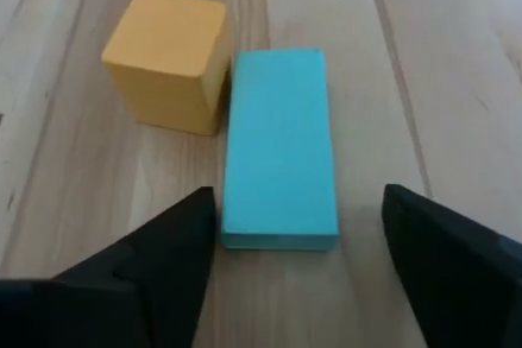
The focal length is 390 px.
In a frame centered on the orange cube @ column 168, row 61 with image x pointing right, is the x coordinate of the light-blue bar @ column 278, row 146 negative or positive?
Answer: positive
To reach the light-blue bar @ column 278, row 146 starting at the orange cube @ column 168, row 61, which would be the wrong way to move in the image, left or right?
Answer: left
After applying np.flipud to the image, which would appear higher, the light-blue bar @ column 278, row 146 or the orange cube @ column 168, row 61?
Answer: the light-blue bar
